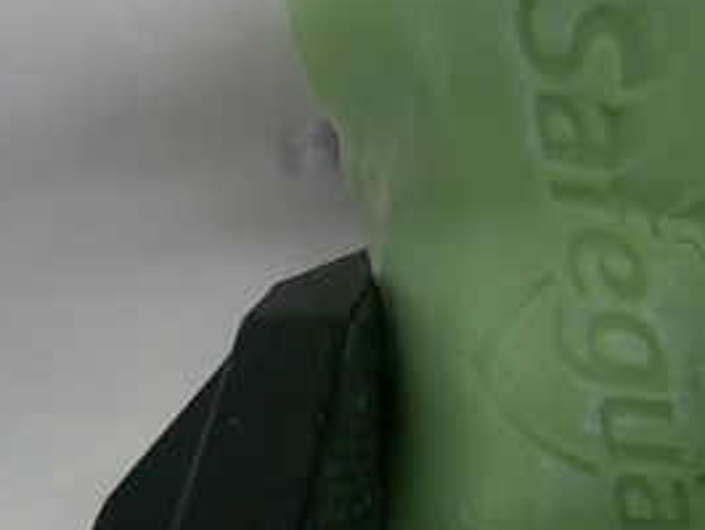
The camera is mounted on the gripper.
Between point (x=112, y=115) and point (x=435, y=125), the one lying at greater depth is point (x=112, y=115).
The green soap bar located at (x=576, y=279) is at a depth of 7.9 cm.
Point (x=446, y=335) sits 8.2 cm from the camera.
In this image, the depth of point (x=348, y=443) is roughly 7.3 cm.
